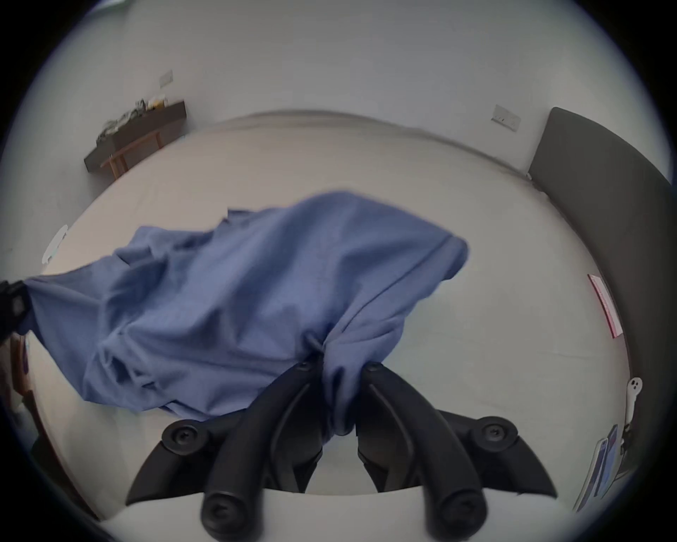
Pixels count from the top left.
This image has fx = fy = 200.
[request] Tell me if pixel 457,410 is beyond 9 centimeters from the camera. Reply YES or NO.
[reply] YES.
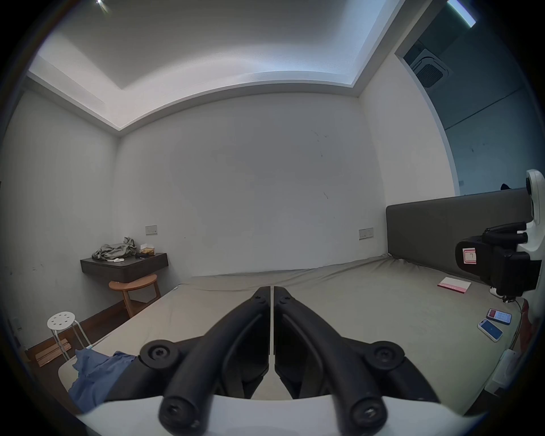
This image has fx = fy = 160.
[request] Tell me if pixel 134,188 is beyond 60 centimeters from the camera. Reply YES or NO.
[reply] YES.
